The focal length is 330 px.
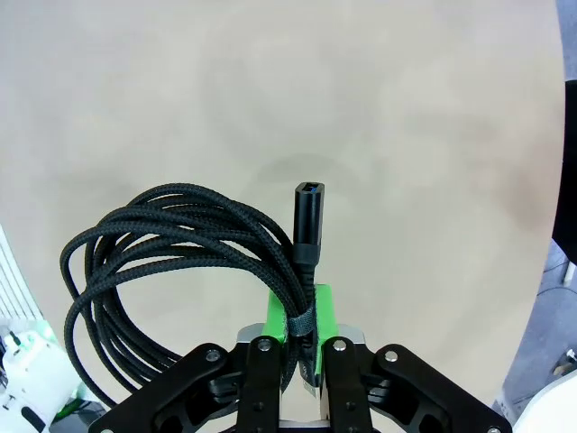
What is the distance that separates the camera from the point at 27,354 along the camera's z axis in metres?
0.455

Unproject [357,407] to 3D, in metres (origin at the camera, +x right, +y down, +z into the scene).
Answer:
(0.018, 0.048, 0.076)

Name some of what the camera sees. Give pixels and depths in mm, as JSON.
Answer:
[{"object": "tabletop", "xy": [405, 135], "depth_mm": 238}]

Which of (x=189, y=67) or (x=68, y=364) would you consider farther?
(x=68, y=364)

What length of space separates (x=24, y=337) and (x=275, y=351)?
686 mm

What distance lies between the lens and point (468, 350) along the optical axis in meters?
0.333

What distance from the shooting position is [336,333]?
0.367 ft

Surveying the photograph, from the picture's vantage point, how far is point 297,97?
0.227 metres

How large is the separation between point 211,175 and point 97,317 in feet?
0.478

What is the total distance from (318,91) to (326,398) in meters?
0.204

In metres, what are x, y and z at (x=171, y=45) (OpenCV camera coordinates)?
(-0.088, -0.133, 0.209)

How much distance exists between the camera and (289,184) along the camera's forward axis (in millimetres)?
253

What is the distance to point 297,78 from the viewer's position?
221 millimetres

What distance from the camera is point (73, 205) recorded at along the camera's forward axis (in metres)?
0.257

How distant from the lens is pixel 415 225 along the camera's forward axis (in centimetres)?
26.8

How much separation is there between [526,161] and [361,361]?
0.866 feet

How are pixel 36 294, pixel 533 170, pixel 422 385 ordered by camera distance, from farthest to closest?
pixel 36 294 > pixel 533 170 > pixel 422 385

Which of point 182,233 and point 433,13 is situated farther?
point 433,13
